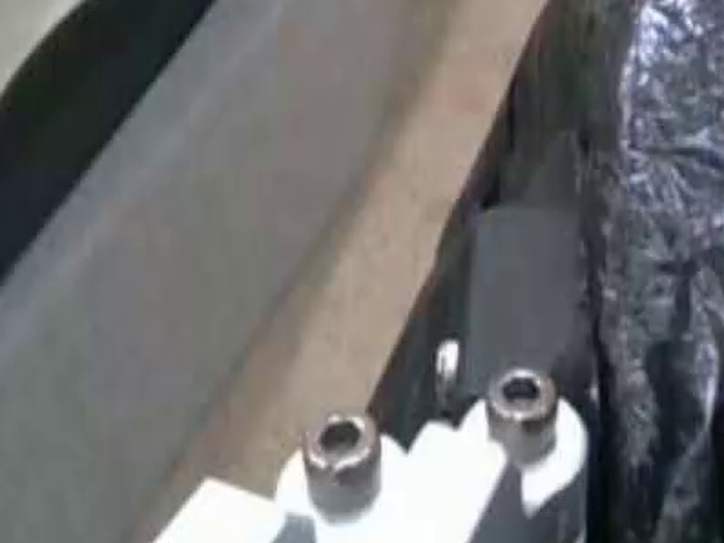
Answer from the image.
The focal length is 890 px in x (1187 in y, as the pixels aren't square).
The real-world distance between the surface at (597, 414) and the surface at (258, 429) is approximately fifty-five centimetres.
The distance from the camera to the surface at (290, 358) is sixty-seven centimetres.
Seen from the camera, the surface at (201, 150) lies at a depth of fifty-seven centimetres.
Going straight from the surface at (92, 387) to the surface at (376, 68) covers thirty-four centimetres.
